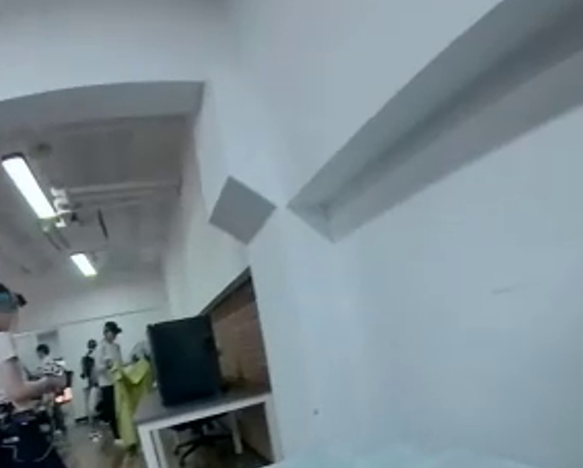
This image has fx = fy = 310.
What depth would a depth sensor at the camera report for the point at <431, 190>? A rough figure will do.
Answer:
81cm
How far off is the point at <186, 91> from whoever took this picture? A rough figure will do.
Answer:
137cm
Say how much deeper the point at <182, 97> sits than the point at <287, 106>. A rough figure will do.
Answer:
28cm
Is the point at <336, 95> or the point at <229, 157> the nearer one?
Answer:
The point at <336, 95>
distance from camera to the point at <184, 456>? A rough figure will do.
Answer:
232cm
